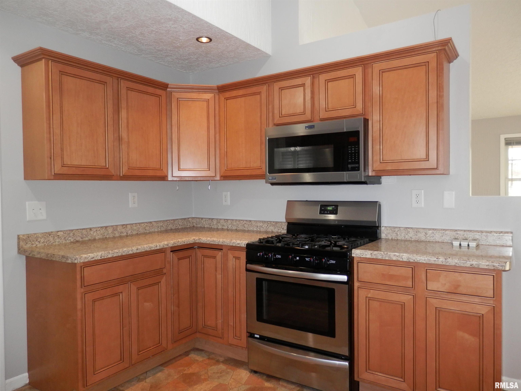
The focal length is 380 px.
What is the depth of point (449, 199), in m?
2.529
